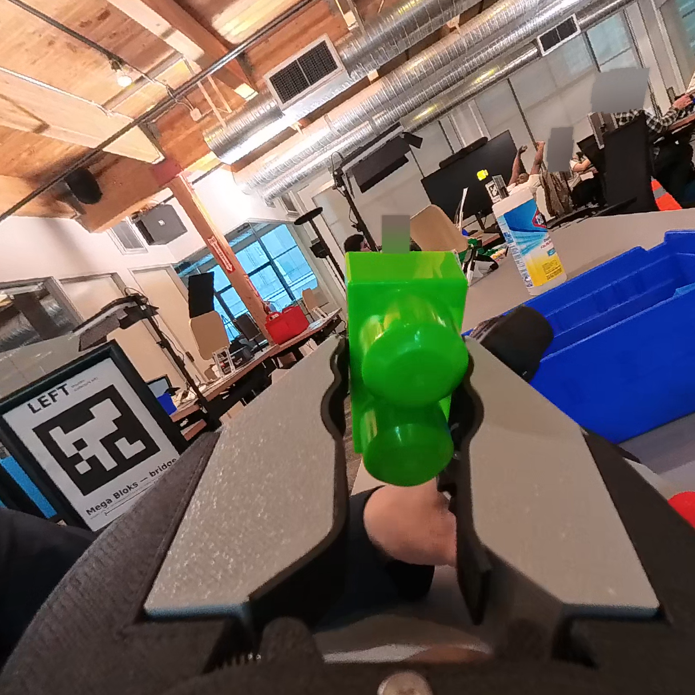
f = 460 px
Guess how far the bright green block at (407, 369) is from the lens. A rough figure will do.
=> 11 cm.
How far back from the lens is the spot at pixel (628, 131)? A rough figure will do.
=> 210 cm.
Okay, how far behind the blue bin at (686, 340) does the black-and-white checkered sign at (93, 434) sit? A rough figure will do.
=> 58 cm.
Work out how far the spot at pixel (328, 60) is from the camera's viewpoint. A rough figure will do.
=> 437 cm.
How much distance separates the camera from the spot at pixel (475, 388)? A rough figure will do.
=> 10 cm.
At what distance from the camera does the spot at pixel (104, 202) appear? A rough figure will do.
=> 537 cm.
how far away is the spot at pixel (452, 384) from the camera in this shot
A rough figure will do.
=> 11 cm.
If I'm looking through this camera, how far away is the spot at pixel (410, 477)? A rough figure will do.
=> 12 cm.
